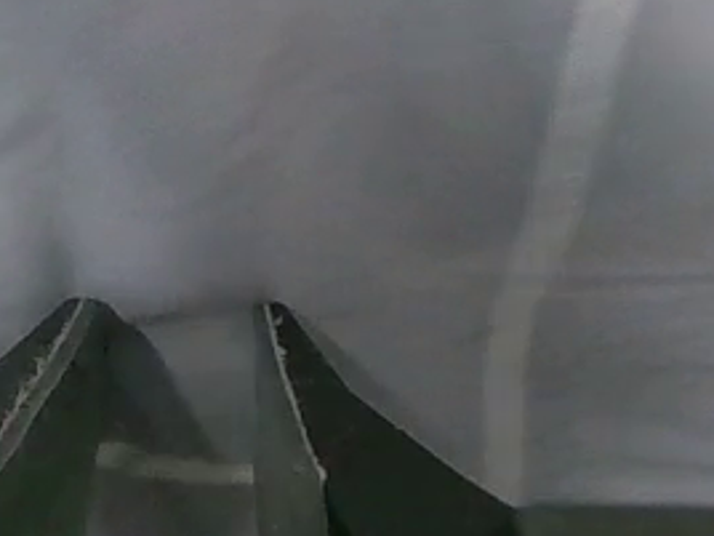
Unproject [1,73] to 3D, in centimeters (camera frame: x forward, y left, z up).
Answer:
(12.8, 4.5, 2.5)

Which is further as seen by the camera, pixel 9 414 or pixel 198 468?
pixel 198 468

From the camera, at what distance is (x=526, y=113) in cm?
13.6

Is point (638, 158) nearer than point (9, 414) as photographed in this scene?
No

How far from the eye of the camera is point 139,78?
12.8 centimetres

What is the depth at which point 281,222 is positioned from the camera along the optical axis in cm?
13.5

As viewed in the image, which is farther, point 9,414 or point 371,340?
point 371,340

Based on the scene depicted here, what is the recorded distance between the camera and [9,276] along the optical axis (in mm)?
137

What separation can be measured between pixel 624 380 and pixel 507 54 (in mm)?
47

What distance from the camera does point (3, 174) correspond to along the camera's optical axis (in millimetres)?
133

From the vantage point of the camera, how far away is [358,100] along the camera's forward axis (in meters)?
0.13

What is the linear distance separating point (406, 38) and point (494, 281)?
0.03 metres

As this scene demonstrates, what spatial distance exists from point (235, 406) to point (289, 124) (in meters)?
0.04

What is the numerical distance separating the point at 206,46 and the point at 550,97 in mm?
44

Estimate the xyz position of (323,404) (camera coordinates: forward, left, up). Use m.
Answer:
(0.105, 0.004, -0.013)

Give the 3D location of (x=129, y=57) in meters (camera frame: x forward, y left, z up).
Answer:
(0.127, 0.028, 0.026)

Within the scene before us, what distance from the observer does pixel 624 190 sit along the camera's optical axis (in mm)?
141

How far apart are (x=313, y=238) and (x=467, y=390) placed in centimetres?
3.1

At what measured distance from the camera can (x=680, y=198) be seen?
0.14 meters

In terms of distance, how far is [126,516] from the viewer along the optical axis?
0.481 ft

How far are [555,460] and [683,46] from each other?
5.8cm
